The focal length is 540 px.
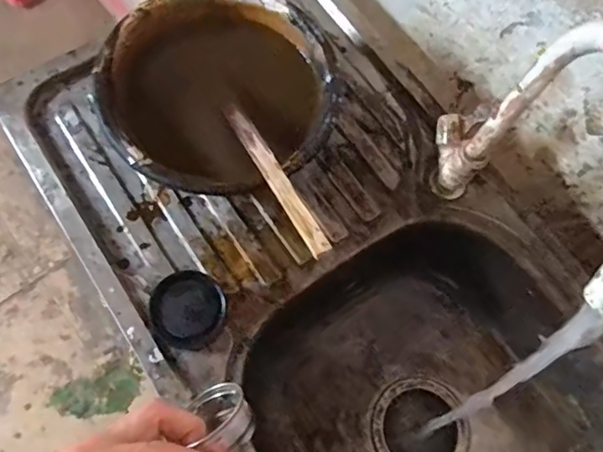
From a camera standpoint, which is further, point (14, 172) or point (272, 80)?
point (14, 172)

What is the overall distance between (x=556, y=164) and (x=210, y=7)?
399 millimetres

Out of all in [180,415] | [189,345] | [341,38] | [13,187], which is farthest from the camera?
[13,187]

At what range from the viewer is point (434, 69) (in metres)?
0.639

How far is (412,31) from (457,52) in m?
0.074

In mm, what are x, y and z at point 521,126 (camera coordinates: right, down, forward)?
(236, -107, 581)

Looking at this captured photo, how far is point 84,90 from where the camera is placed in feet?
1.814

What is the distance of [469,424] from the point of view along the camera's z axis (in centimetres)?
58.3

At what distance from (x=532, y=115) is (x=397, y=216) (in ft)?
0.598

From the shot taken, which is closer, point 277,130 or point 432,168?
point 432,168

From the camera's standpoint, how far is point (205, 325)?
0.469m

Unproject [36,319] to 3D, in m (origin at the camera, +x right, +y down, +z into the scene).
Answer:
(-0.595, 0.211, 1.186)

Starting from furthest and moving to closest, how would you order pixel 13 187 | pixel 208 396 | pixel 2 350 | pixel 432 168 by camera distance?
pixel 13 187, pixel 2 350, pixel 432 168, pixel 208 396

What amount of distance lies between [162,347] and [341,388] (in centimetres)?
22.1

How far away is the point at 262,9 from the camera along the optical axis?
1.767 ft

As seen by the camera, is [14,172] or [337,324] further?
[14,172]

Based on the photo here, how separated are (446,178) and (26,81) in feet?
1.420

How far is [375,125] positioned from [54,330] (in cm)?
94.2

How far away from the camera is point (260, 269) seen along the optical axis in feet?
1.669

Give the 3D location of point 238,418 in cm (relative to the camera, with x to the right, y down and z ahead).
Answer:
(-3.5, 10.5, 29.3)

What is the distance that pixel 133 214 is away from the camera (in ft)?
1.679

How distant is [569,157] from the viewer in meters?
0.551

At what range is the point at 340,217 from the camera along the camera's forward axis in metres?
0.531
